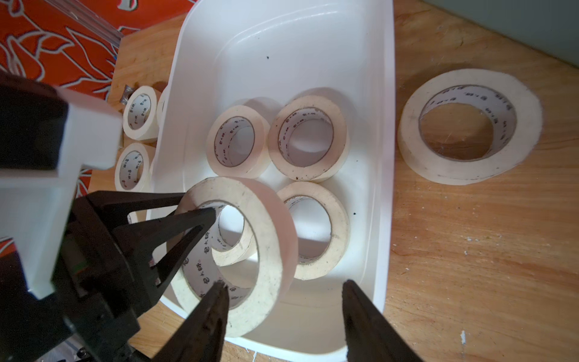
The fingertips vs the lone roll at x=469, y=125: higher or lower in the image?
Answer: lower
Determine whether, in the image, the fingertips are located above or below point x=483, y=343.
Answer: above
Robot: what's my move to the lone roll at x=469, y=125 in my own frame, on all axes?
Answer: right: 223mm, up: 31mm, forward: 183mm
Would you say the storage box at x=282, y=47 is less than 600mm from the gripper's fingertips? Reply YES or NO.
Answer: YES
